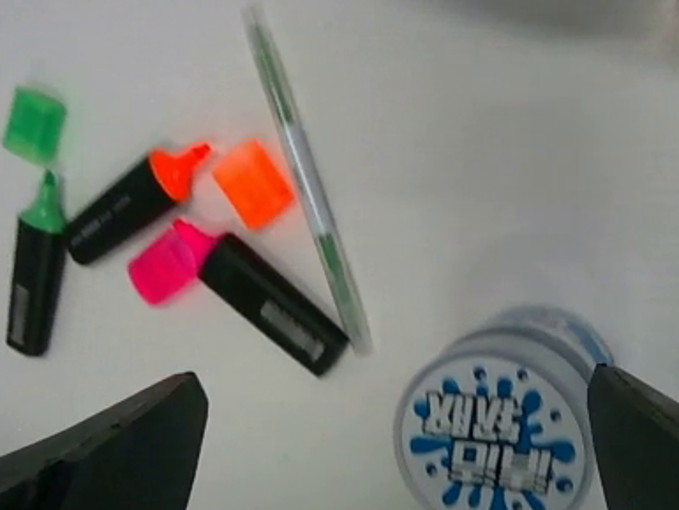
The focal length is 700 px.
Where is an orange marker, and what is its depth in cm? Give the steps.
Position in the image: (159, 184)
Opposite edges: (121, 177), (155, 220)
Apparent size = sqrt((155 - 121)^2 + (220 - 177)^2) = 55 px
Physical size ≈ 2.5 cm
Distance from the camera = focal length * physical size / apparent size = 700 * 2.5 / 55 = 31.8 cm
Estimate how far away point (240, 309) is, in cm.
30.8
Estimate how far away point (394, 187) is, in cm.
28.7
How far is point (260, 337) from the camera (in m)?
0.322
